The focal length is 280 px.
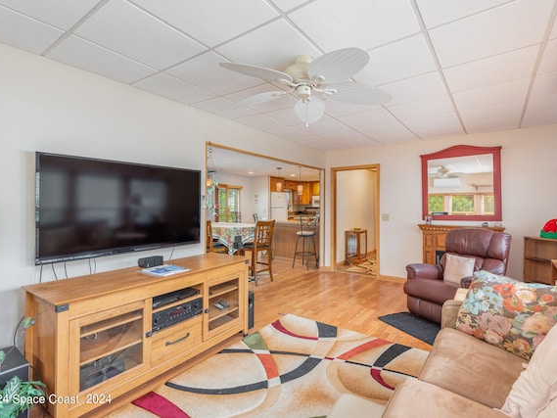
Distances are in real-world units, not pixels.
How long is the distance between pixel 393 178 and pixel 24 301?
4959mm

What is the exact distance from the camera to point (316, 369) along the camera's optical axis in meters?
2.20

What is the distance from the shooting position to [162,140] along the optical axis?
9.49 feet

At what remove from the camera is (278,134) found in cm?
436

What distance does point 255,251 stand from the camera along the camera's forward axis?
4.83 meters

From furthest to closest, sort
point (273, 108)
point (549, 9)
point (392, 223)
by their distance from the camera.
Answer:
1. point (392, 223)
2. point (273, 108)
3. point (549, 9)

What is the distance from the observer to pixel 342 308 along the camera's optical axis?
11.6ft

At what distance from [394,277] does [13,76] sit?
532cm

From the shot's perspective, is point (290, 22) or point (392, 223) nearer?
point (290, 22)

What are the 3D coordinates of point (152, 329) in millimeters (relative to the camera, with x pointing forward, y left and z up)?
(2039, 897, -859)

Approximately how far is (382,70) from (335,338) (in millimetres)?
2424

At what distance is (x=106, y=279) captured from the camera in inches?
81.9

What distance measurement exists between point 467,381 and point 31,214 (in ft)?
9.58

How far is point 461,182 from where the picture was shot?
4.35 metres

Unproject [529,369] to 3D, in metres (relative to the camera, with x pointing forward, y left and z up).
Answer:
(1.13, -1.03, -0.66)

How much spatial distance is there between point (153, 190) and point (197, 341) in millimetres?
1359

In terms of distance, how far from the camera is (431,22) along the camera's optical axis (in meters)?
1.66

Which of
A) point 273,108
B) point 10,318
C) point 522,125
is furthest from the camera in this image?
point 522,125

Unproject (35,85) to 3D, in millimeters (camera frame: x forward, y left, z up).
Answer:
(2120, 1775, 904)

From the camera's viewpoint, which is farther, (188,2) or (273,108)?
(273,108)

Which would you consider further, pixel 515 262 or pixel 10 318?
pixel 515 262

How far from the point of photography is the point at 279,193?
9932 millimetres

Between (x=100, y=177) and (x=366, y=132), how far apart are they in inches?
134
